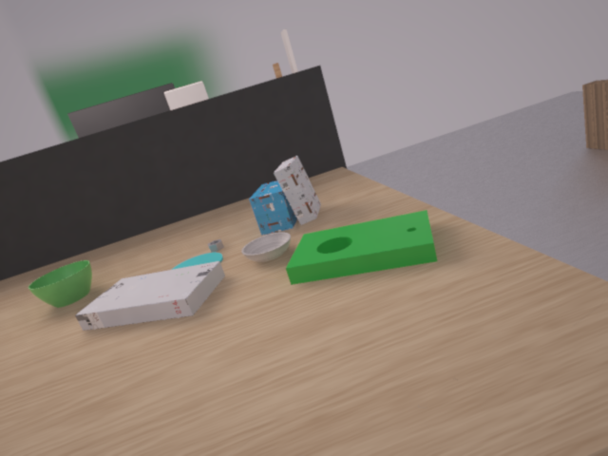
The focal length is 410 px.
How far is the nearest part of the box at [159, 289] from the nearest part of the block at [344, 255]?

Approximately 124 mm

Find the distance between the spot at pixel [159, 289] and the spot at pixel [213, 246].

Approximately 181 mm

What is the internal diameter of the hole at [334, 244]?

Approximately 50 mm

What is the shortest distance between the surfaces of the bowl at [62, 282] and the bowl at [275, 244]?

Approximately 294 mm

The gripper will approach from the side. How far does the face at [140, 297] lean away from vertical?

Approximately 90 deg

